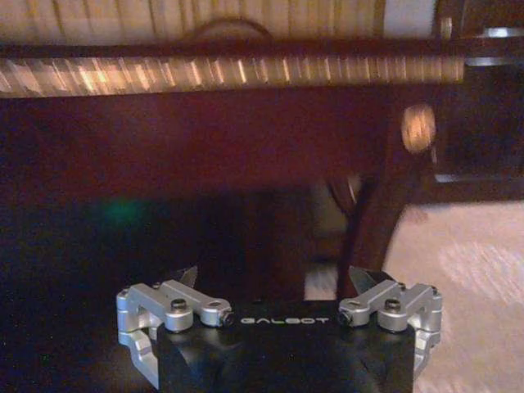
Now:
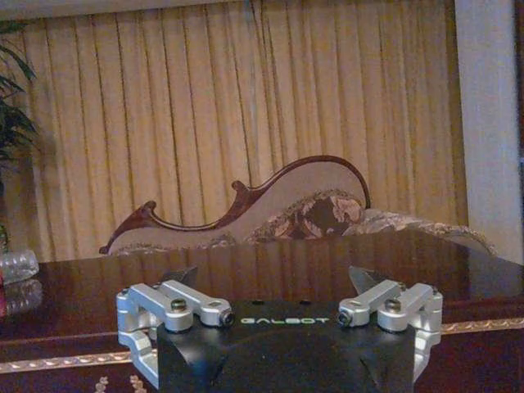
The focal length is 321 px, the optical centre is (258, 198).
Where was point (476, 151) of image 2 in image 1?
[394, 24]
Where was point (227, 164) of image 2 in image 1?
[125, 15]
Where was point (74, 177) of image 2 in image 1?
out of view
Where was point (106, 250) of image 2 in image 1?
out of view
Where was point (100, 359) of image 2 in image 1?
out of view
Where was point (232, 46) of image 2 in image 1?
out of view
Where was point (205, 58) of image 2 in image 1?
out of view
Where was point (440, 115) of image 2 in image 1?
out of view
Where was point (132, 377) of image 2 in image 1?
out of view
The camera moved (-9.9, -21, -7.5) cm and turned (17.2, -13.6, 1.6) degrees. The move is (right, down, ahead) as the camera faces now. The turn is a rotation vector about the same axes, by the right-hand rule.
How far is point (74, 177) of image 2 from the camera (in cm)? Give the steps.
In image 1: out of view, so can't triangulate
Depth by eye ≈ 250.1 cm
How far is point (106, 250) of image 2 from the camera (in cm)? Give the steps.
In image 1: out of view, so can't triangulate
Depth by eye ≈ 193.8 cm
